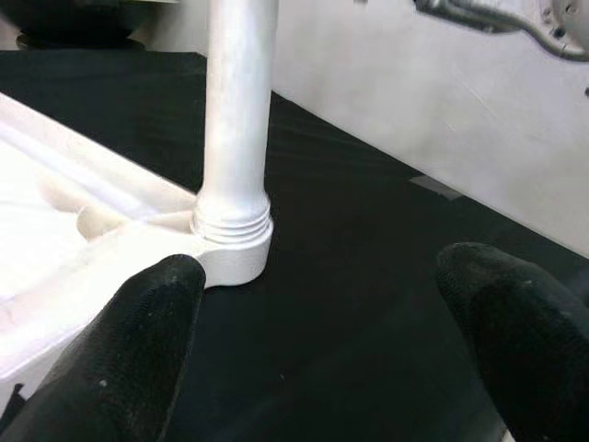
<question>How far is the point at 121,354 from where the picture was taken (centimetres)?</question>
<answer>Looks like 6.3 cm.</answer>
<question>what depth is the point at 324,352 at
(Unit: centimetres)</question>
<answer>25.0 cm, roughly.</answer>
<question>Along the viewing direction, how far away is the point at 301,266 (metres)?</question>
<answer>It's about 0.315 m away.</answer>
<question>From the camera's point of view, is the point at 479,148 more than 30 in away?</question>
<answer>nope</answer>
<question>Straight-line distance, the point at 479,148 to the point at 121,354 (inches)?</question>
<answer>Estimated: 20.2 in.</answer>
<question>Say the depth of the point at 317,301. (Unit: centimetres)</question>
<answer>Roughly 28.6 cm from the viewpoint.</answer>
